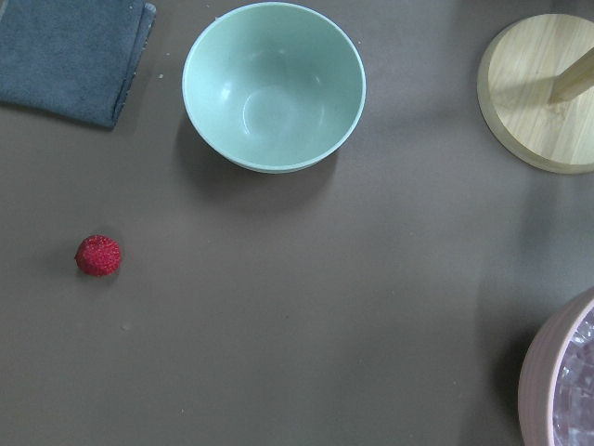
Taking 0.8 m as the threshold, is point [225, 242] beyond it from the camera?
No.
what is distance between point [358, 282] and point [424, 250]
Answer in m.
0.062
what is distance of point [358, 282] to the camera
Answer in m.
0.346
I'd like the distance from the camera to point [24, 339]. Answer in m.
0.326
